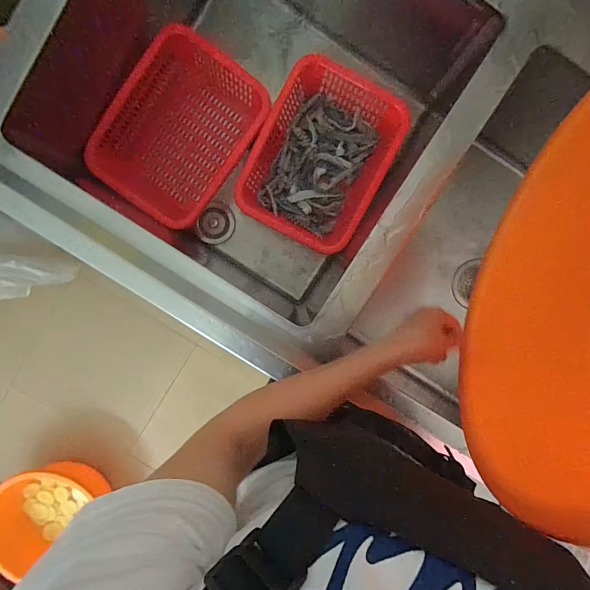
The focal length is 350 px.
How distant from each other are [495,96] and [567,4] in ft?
0.427

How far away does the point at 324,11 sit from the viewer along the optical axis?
68.7 cm

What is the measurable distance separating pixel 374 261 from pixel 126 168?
19.76 inches

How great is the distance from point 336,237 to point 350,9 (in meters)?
0.438

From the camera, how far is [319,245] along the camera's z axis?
68.7cm

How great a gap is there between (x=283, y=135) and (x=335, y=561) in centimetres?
68.0

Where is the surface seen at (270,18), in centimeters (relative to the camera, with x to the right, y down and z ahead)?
(-4.7, -54.4, 69.5)

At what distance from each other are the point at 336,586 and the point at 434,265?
720 millimetres

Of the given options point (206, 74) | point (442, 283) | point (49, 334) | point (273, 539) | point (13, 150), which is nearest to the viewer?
point (273, 539)

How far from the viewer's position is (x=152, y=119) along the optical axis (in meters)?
0.667

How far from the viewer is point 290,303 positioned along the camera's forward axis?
2.497ft

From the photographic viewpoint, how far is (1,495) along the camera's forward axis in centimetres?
117.5

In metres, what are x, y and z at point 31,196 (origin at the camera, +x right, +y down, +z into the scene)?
(-0.342, -0.128, 0.459)

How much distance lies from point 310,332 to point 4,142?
0.481 metres

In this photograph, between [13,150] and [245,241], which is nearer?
[13,150]

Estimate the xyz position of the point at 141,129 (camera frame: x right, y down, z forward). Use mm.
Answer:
(-288, -310, 663)

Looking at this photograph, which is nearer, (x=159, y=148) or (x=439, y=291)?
(x=159, y=148)

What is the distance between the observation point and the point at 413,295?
81.4cm

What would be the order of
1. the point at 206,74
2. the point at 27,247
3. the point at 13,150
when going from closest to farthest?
the point at 13,150, the point at 206,74, the point at 27,247

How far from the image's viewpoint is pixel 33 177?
0.469 m

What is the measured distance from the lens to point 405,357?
414 millimetres

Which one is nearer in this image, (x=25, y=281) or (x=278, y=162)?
(x=278, y=162)

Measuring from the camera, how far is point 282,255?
745 millimetres
